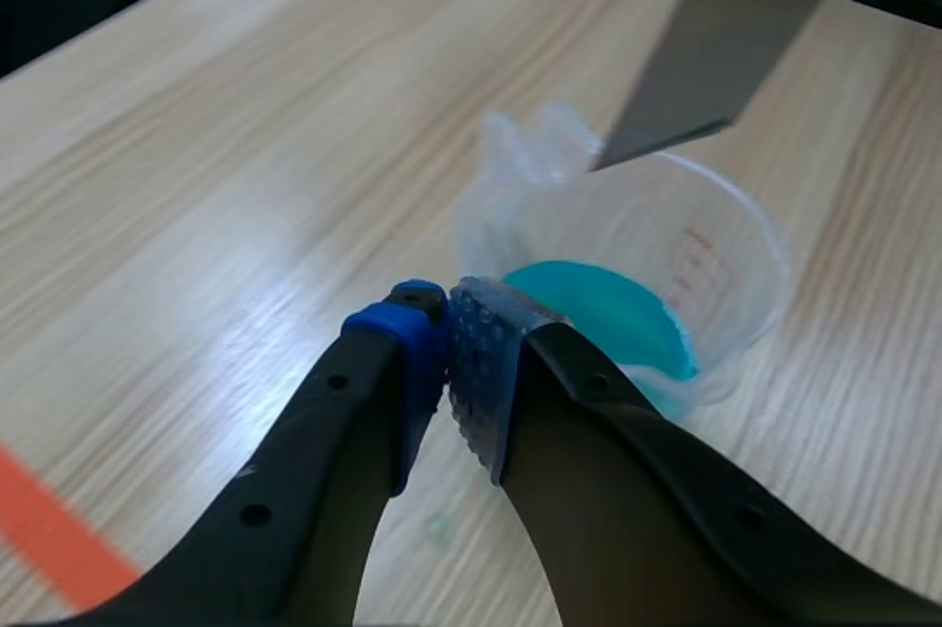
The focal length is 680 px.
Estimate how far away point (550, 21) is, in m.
0.425
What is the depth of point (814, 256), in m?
0.313
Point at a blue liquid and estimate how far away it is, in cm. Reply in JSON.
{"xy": [633, 327], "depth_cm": 24.4}
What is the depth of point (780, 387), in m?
0.270
